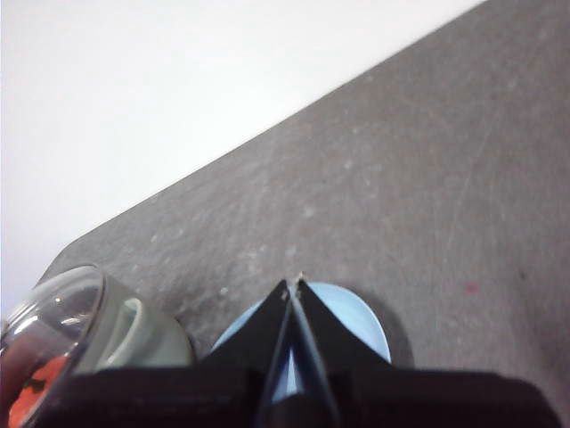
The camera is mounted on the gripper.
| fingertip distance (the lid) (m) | 0.43 |
